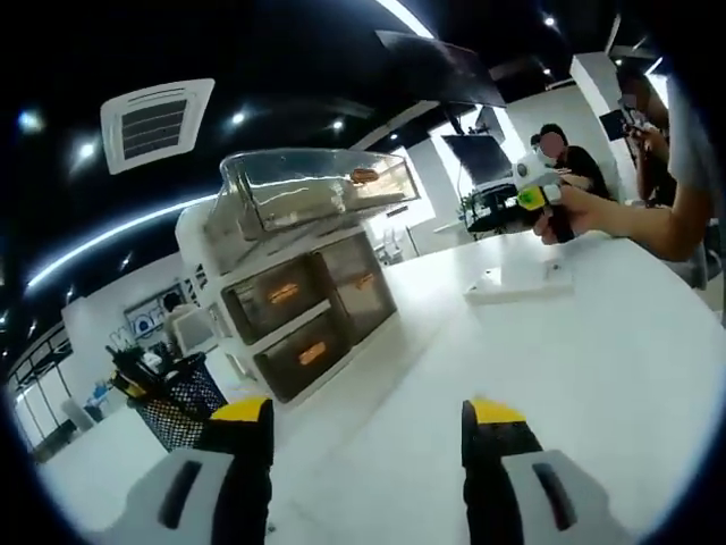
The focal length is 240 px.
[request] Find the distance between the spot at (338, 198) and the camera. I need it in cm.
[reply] 17.2 centimeters
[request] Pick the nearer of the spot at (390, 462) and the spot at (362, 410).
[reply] The spot at (390, 462)
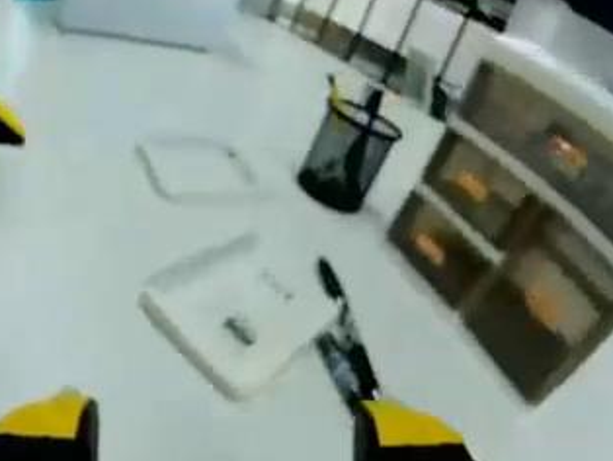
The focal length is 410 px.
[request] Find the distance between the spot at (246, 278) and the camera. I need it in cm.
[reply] 27.6 centimeters
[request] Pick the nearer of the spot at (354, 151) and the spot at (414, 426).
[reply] The spot at (414, 426)
